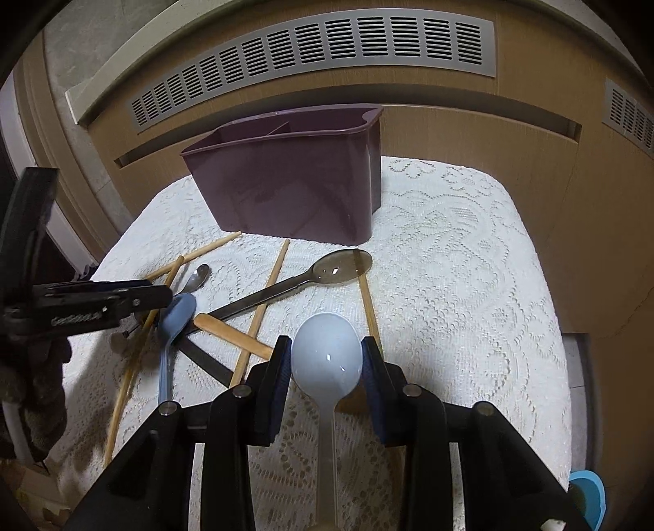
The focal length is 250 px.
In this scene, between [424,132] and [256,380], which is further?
[424,132]

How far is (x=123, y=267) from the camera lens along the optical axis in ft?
0.89

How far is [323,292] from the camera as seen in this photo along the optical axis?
19.1cm

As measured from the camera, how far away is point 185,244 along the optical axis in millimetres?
267

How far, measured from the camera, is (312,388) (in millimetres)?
108

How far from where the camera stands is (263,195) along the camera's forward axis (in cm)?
20.7

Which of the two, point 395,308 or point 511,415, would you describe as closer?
point 511,415

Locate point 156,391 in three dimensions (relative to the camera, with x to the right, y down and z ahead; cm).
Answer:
(-13.4, 9.1, 15.1)

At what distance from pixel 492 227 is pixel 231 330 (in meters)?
0.25

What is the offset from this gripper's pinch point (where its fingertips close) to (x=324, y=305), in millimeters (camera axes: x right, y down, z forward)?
(-2, -16, 54)

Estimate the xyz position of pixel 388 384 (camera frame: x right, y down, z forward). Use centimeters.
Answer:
(2.2, 3.8, 8.0)

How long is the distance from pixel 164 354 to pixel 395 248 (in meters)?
0.21

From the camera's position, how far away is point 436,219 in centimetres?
22.6

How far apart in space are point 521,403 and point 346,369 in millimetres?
119

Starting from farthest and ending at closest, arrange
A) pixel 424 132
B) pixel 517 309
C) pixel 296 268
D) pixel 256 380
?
pixel 424 132 → pixel 296 268 → pixel 517 309 → pixel 256 380

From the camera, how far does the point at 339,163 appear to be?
0.525 feet

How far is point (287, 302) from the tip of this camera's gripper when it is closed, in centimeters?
6.9

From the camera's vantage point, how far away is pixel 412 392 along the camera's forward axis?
0.242 feet

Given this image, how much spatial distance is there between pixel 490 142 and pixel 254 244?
1.034 feet

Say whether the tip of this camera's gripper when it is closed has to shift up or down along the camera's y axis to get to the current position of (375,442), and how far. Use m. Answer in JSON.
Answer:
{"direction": "down", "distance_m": 0.055}

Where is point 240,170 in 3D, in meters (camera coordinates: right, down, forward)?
(-0.072, -0.090, 0.192)

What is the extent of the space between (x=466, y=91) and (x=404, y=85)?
0.08 m

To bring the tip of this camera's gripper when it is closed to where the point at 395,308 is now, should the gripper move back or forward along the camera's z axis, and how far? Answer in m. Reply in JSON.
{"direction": "forward", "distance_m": 0.043}

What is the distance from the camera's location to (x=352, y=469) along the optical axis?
107mm

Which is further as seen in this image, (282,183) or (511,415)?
(282,183)

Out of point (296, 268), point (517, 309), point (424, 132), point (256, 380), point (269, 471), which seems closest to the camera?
point (256, 380)

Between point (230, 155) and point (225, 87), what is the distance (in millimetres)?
193
